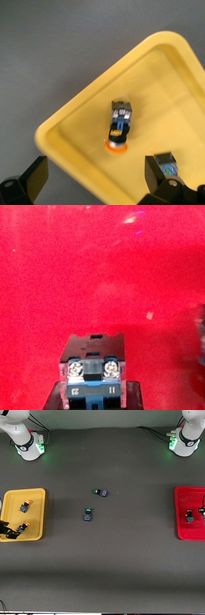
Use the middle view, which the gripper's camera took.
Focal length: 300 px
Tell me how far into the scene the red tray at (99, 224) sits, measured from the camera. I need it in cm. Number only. 17.8
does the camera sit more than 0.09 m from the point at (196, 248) yes
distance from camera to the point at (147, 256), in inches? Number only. 7.1
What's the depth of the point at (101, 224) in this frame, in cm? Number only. 17.8
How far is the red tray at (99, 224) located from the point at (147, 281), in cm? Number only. 4.5
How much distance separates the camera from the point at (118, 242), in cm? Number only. 18.0
